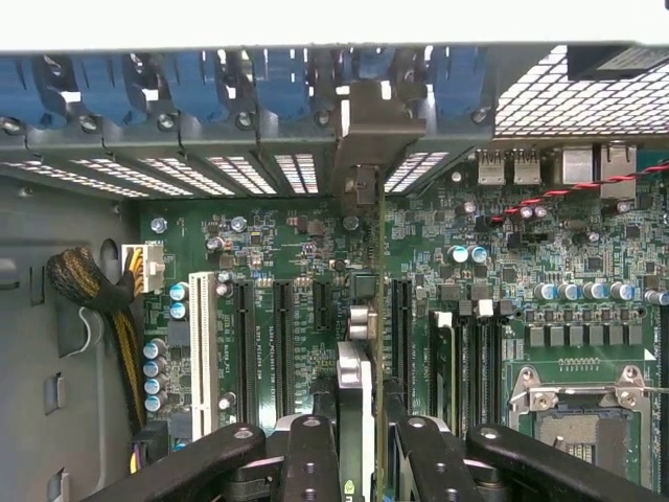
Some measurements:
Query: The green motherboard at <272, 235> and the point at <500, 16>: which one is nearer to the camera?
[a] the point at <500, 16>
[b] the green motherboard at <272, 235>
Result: a
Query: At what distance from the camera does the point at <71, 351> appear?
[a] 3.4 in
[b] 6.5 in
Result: b
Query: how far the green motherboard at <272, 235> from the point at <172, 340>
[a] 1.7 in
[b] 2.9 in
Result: b
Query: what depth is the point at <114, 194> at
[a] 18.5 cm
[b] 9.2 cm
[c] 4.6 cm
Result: a
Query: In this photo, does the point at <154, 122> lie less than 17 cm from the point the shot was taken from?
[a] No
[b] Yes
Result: b
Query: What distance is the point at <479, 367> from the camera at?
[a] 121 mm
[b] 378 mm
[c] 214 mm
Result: c
